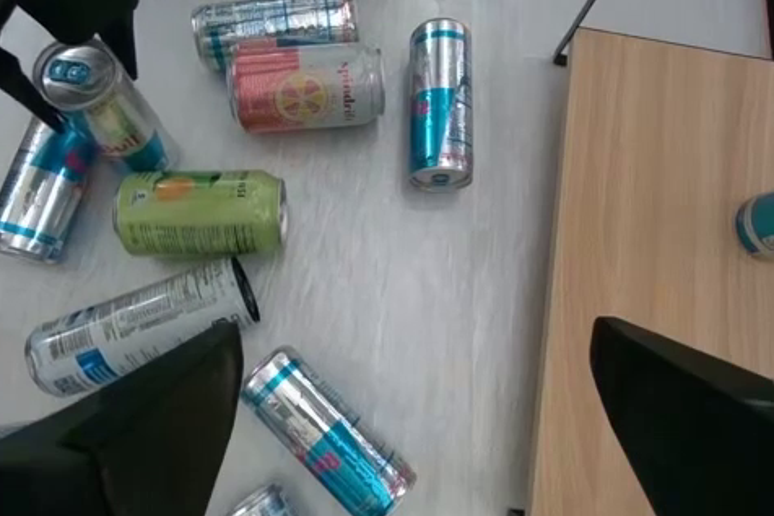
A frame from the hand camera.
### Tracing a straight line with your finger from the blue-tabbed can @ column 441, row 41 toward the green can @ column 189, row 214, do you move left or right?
Left

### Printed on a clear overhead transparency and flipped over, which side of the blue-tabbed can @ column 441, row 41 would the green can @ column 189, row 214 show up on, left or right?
Right

